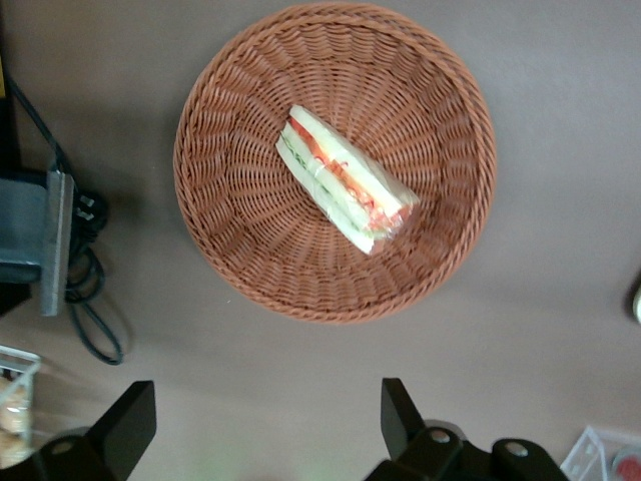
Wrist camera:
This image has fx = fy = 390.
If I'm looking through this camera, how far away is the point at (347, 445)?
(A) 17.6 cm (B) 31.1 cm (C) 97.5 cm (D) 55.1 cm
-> (D)
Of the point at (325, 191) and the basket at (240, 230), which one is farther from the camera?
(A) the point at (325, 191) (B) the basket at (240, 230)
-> (B)
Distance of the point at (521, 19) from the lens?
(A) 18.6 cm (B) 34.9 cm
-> (B)
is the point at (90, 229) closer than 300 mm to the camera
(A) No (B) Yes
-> (A)
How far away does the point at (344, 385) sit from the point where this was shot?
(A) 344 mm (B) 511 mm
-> (B)
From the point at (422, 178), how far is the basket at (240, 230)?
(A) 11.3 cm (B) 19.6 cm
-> (B)
